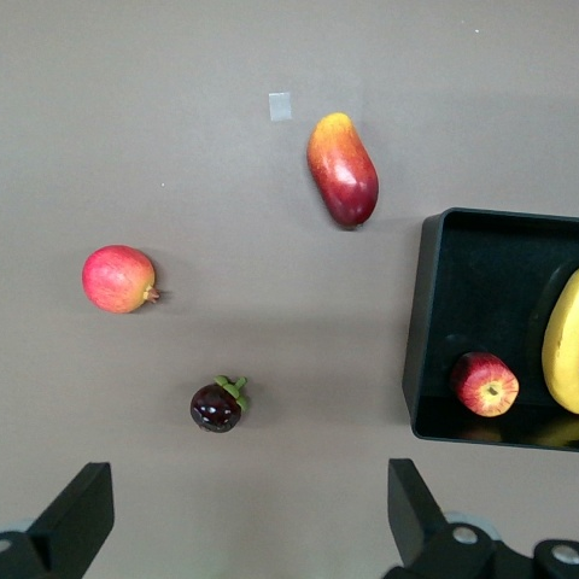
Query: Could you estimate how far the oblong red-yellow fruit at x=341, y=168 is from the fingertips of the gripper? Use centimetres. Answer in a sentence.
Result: The oblong red-yellow fruit at x=341, y=168 is located 38.1 centimetres from the end effector's fingertips.
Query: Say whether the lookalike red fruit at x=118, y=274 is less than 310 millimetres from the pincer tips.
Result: nope
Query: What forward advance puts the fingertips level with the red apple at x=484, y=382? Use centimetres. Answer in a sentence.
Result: In the pointing direction, the distance still to close between the jaws and the red apple at x=484, y=382 is 34.9 centimetres.
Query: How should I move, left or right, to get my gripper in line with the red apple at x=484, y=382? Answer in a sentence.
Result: Relative to the end effector, the red apple at x=484, y=382 falls on the right.
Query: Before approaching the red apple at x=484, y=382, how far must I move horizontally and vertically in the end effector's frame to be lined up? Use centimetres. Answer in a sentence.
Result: The alignment correction needed for the red apple at x=484, y=382 in gripper coordinates is 23.4 centimetres right and 6.7 centimetres down.
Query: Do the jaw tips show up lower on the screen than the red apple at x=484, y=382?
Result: Yep.
